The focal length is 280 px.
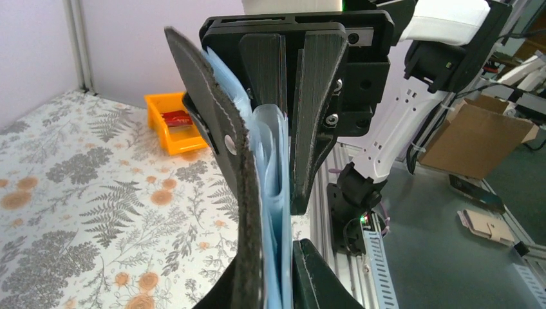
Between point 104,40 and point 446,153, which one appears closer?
point 104,40

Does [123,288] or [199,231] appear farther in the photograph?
[199,231]

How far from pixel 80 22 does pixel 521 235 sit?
1.297m

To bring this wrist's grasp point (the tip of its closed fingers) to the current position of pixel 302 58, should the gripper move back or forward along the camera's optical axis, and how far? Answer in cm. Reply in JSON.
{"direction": "forward", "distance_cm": 2.8}

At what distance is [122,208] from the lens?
523 mm

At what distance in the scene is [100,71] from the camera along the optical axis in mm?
810

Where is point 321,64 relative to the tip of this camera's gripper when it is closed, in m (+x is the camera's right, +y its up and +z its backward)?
(0.019, 0.073, -0.025)

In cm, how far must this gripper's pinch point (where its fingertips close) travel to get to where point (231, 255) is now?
44.4

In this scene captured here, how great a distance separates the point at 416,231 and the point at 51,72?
0.989 meters

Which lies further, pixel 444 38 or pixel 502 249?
pixel 502 249

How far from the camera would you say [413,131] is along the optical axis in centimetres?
48.0

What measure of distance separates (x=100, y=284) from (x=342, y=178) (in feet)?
1.492

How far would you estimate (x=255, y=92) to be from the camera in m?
0.119

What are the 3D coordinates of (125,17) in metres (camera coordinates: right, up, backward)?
(-0.385, 0.355, -0.717)

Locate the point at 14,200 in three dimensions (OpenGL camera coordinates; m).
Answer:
(-0.457, -0.082, -0.485)

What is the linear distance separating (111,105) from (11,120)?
0.210m

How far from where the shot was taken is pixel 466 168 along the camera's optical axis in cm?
90.2

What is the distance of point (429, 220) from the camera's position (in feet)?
2.317

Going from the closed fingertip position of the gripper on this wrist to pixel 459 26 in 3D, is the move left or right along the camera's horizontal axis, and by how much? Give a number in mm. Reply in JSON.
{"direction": "right", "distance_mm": 238}

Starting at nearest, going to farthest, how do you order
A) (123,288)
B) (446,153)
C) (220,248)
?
(123,288)
(220,248)
(446,153)

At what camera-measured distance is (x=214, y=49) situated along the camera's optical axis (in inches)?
5.40

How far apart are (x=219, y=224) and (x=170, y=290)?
150 millimetres

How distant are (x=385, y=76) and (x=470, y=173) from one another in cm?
96.8

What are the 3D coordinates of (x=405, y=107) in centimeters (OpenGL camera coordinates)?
(22.0, 7.7, -46.4)

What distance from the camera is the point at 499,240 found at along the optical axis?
693 millimetres

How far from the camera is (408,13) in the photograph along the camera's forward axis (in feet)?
0.736

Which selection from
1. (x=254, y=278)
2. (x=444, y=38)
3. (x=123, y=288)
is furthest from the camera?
(x=123, y=288)
